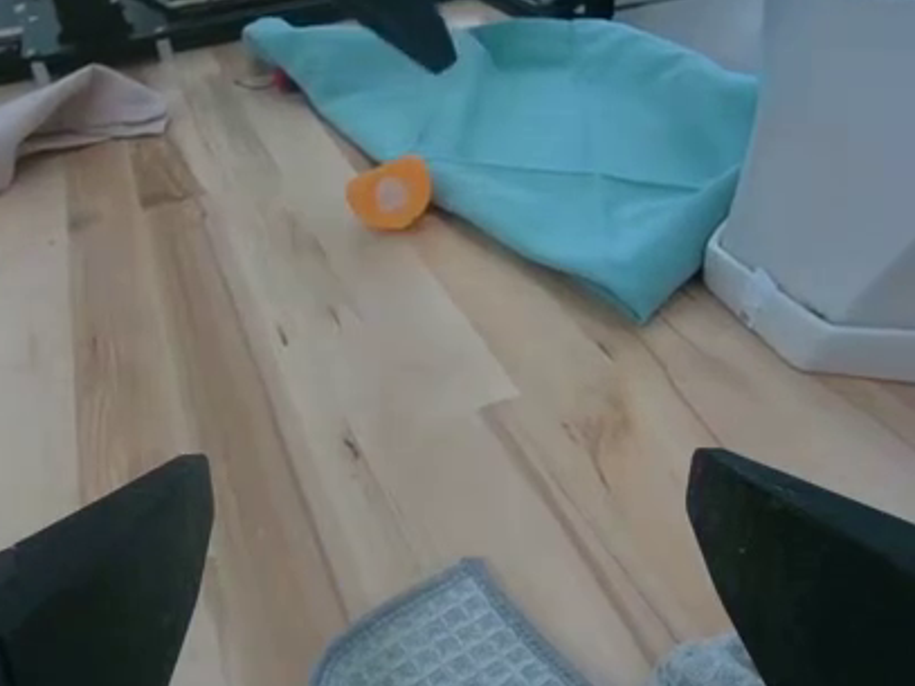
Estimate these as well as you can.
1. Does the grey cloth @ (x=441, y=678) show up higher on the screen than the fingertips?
No.
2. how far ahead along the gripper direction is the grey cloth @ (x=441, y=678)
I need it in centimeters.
Around 5.8 centimeters to go.
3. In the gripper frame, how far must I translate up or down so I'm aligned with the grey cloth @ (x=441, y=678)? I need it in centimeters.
A correction of 9.7 centimeters down.
